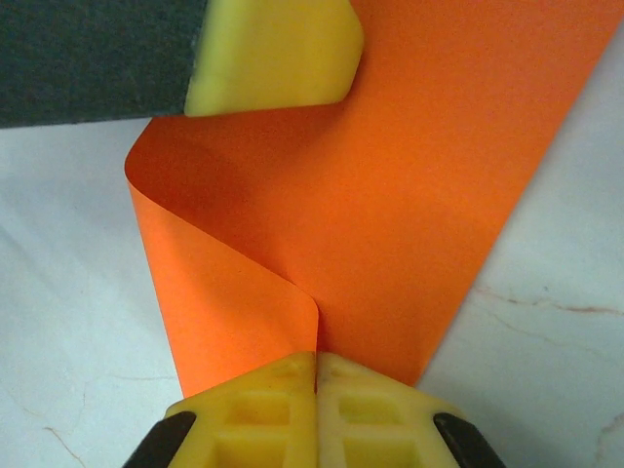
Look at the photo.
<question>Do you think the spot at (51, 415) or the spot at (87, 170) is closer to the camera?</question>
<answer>The spot at (87, 170) is the nearer one.</answer>
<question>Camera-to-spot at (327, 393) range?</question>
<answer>About 0.070 m from the camera.</answer>
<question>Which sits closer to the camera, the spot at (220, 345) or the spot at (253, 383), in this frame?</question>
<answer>The spot at (253, 383) is closer to the camera.</answer>
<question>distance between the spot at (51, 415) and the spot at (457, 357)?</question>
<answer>~0.182 m</answer>
